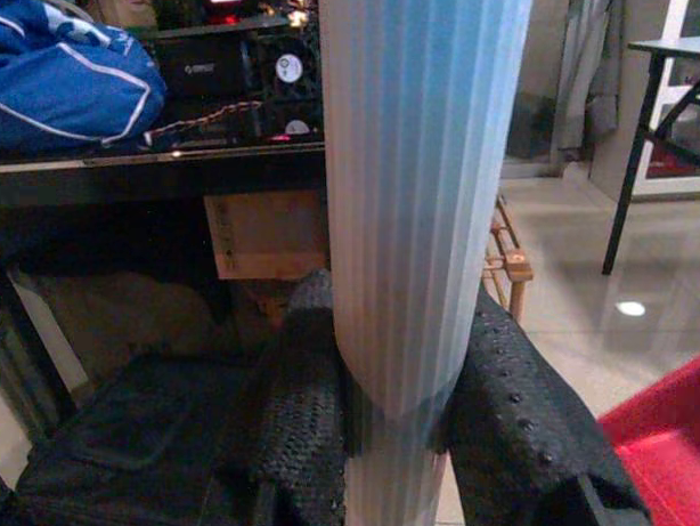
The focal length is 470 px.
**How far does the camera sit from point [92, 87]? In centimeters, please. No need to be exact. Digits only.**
64

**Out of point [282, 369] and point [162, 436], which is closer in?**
point [282, 369]

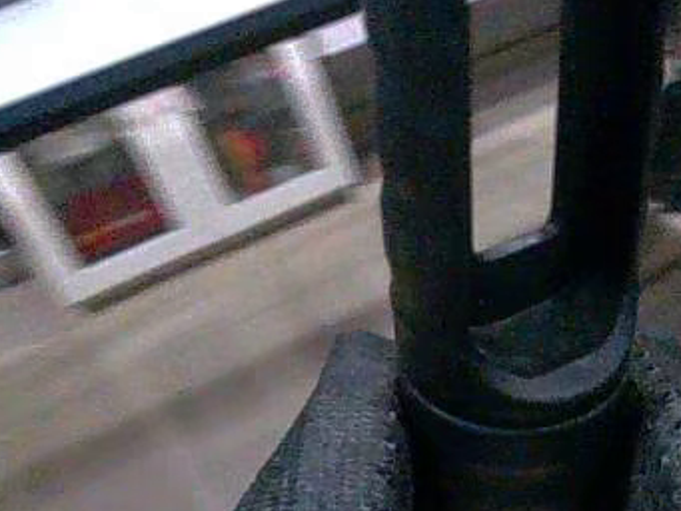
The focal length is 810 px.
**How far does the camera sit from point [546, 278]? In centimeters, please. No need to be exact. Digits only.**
7

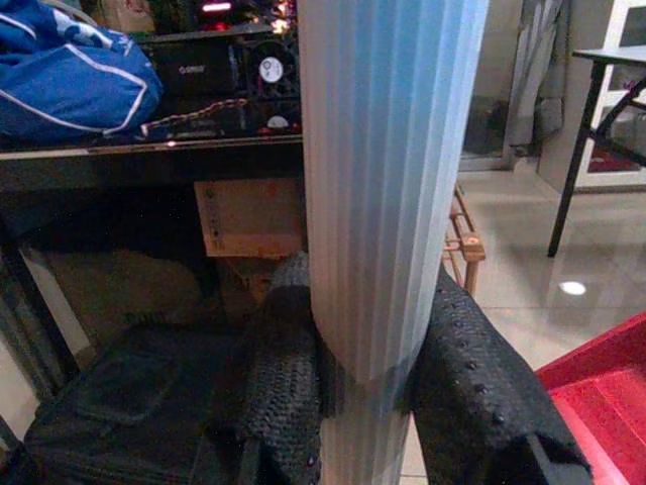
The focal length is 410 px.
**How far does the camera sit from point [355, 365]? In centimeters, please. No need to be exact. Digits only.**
7

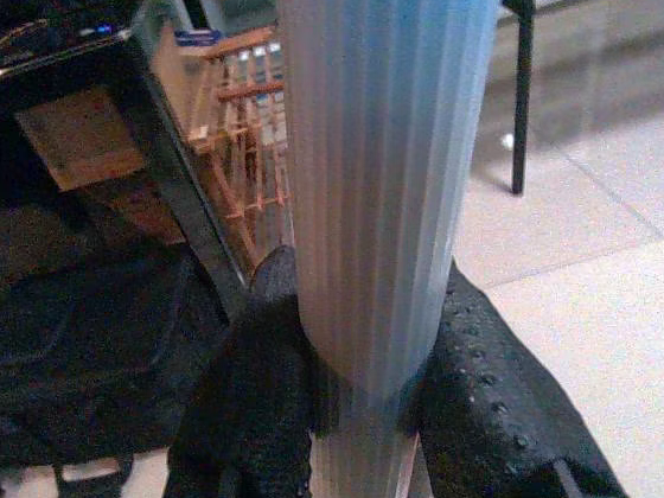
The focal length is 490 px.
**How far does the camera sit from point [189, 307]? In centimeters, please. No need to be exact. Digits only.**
89

